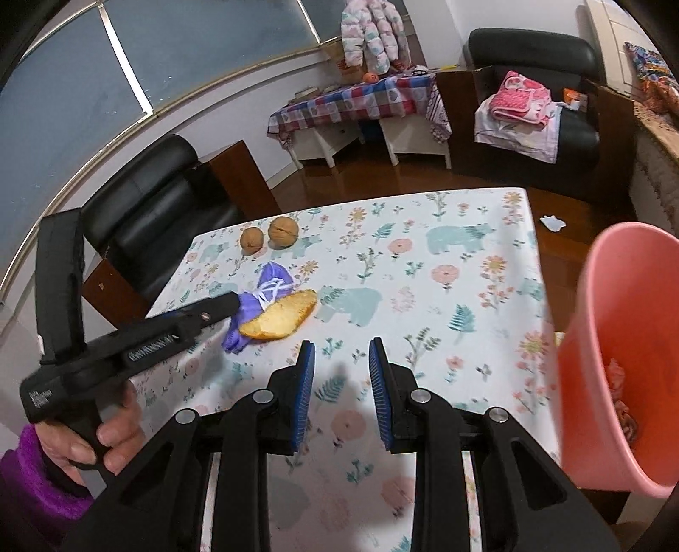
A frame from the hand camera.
Q: The point at column 330, row 326: more than 30cm from the lens or not?
a) Yes
b) No
A: b
Q: The point at column 236, row 95: more than 100cm from the lens or not?
a) No
b) Yes
A: b
Q: The point at column 307, row 122: more than 100cm from the lens or not?
a) No
b) Yes
A: b
Q: The point at column 251, row 142: more than 400cm from the lens or not?
a) Yes
b) No
A: b
Q: The point at column 184, row 102: more than 200cm from the lens or not?
a) Yes
b) No
A: b
Q: The point at column 565, row 297: more than 140cm from the lens or not?
a) Yes
b) No
A: b
Q: What distance separates the point at column 535, row 266 from the camera?
a) 9.5cm
b) 16.9cm
A: b
